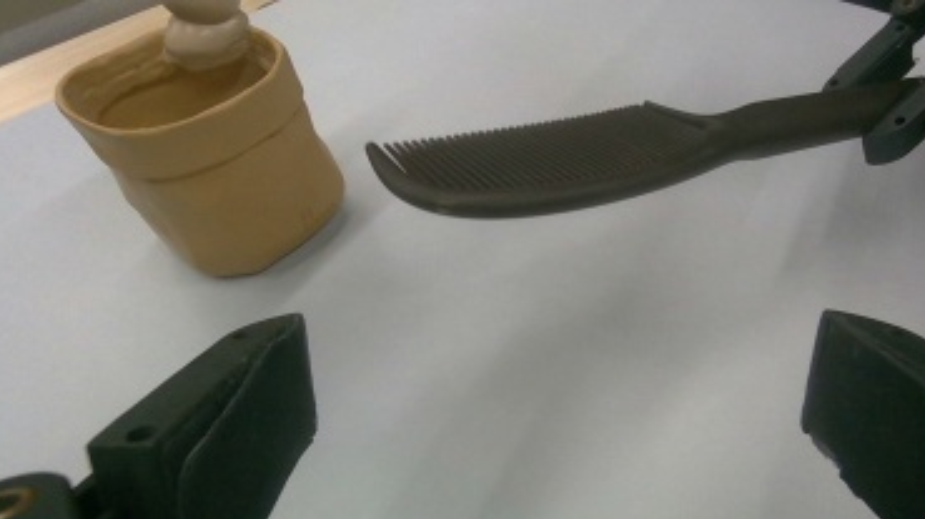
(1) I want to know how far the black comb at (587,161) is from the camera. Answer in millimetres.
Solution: 160 millimetres.
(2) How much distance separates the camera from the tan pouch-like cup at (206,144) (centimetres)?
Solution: 18.3 centimetres.
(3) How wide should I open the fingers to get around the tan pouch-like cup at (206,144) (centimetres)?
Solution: 7.8 centimetres.
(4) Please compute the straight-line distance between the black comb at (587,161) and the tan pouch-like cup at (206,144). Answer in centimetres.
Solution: 12.8 centimetres.
